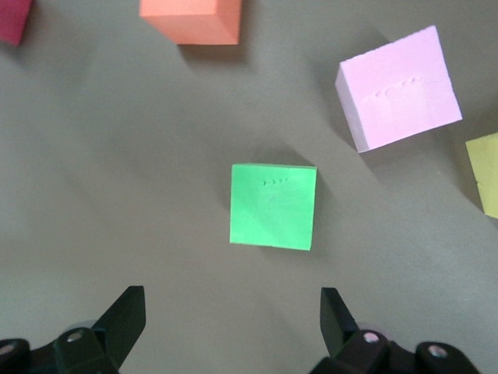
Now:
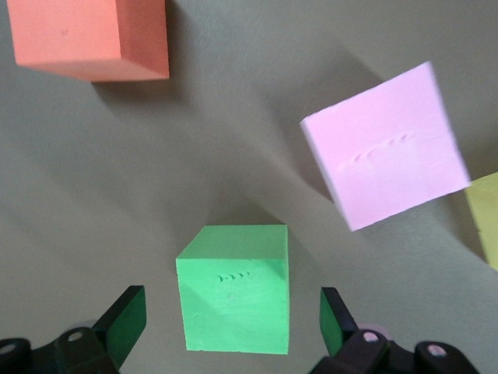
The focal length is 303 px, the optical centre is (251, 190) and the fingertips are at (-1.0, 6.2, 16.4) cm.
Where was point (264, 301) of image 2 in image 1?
[296, 203]
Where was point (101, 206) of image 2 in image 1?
[173, 141]
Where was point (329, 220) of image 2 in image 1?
[351, 164]
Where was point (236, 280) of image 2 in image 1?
[276, 185]
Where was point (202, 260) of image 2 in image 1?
[252, 166]
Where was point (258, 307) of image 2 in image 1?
[291, 208]
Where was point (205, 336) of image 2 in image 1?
[246, 230]
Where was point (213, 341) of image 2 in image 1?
[252, 235]
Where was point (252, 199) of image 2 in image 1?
[290, 144]
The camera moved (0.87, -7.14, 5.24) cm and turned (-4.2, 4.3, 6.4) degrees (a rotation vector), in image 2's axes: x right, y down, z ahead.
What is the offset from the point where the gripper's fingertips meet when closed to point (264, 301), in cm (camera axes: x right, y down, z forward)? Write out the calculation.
In image 1: (296, 203)
Lens distortion: small
Corrected for the turn = (296, 203) rotated by (4.2, -4.3, -6.4) degrees = (273, 177)
Parallax in y = 177 - 301 = -124 px
Pixels from centre = 177 - 190 = -13 px
Depth = (focal length * move down - pixels from centre * move ahead) / parallax = (303 * (-7.14) - (-13) * 5.24) / (-124) = (-2163.42 - (-68.12)) / (-124) = -2095.3 / (-124) = 16.9 cm
Right of the camera = (x - centre x) * depth / focal length = (264 - 251) * 16.9 / 303 = 0.7 cm
Down from the camera = (y - centre y) * depth / focal length = (301 - 190) * 16.9 / 303 = 6.2 cm
From the fingertips = (right, down, depth) - fingertips = (0.7, 6.2, 16.9) - (-1.0, 6.2, 16.4) = (1.7, 0.0, 0.5) cm
Between the fingers? yes
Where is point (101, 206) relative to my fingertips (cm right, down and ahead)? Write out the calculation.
In image 1: (173, 141)
Lens distortion: small
Corrected for the turn = (173, 141) rotated by (4.2, -4.3, -6.4) degrees = (141, 127)
Parallax in y = 127 - 206 = -79 px
Pixels from centre = 127 - 190 = -63 px
Depth = (focal length * move down - pixels from centre * move ahead) / parallax = (303 * (-7.14) - (-63) * 5.24) / (-79) = (-2163.42 - (-330.12)) / (-79) = -1833.3 / (-79) = 23.2 cm
Right of the camera = (x - centre x) * depth / focal length = (101 - 251) * 23.2 / 303 = -11.5 cm
Down from the camera = (y - centre y) * depth / focal length = (206 - 190) * 23.2 / 303 = 1.2 cm
From the fingertips = (right, down, depth) - fingertips = (-11.5, 1.2, 23.2) - (-1.0, 6.2, 16.4) = (-10.5, -5.0, 6.8) cm
Between the fingers? no
